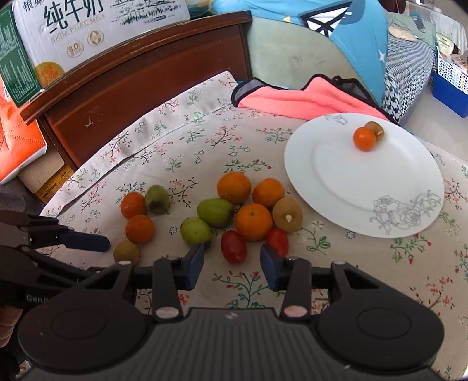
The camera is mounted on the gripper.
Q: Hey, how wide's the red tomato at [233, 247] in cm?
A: 2.1 cm.
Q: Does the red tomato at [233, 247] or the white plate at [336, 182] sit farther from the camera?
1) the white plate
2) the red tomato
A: 1
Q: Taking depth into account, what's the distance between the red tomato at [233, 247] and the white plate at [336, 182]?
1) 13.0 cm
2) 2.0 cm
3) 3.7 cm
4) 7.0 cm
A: 1
